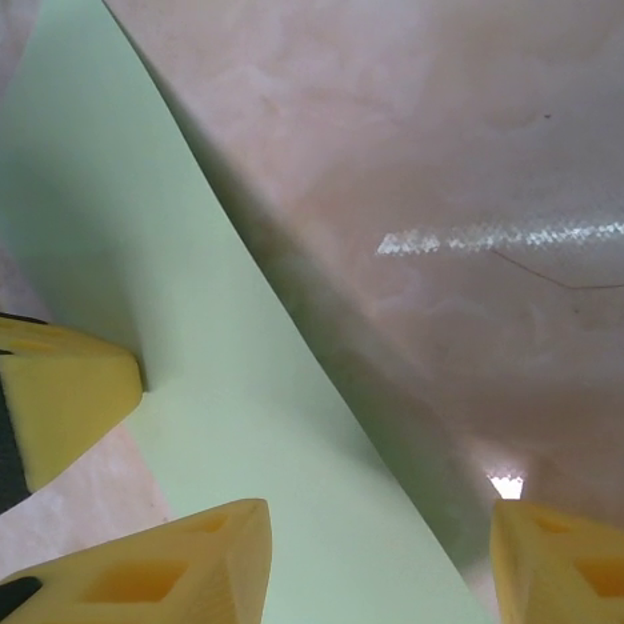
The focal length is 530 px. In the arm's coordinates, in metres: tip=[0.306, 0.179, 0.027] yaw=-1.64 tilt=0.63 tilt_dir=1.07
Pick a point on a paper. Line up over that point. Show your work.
Paper: pixel (92, 190)
Going straight down, the gripper lands at: (430, 482)
Offset right in the picture ~ -0.111 m
Offset up in the picture ~ 0.063 m
Picture right, in the arm's axes = (cos(yaw), sin(yaw)) = (cos(-1.64), sin(-1.64)) = (-0.069, -0.998)
Picture up, in the arm's axes = (-sin(yaw), cos(yaw)) = (0.998, -0.069)
Move = offset right * picture right + offset up * picture up = -0.111 * (-0.069, -0.998) + 0.063 * (0.998, -0.069) = (0.071, 0.106) m
Target = tip + move = (0.306, 0.179) + (0.071, 0.106) = (0.377, 0.285) m
Length of the move = sqrt(0.071**2 + 0.106**2) = 0.128 m
Lined up to begin with (within 0.02 m)? 0.128 >= 0.02, so no
